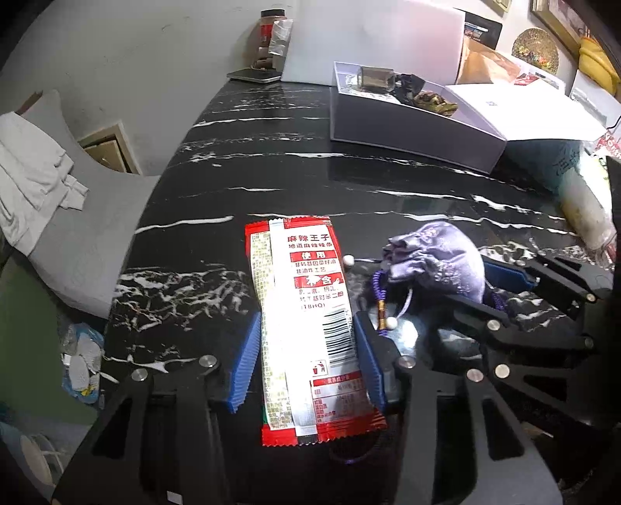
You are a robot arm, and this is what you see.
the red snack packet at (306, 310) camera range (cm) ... 12.1
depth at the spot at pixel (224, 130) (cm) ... 26.0
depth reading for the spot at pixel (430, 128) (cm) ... 21.7
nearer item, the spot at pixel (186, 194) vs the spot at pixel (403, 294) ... spot at pixel (403, 294)
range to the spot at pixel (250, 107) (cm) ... 30.8
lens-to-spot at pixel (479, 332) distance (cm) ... 9.3
